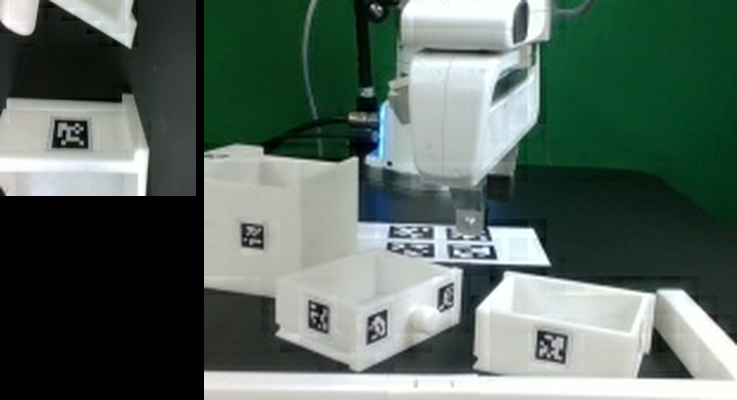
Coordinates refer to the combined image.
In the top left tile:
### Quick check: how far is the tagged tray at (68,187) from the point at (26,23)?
~80mm

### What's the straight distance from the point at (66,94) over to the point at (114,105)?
~33mm

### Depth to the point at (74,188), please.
~184mm

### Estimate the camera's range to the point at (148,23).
~163mm

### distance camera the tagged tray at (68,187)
~184mm

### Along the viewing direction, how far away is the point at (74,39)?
~162mm

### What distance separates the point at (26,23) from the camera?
~130mm

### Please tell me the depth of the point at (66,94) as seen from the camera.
~170mm

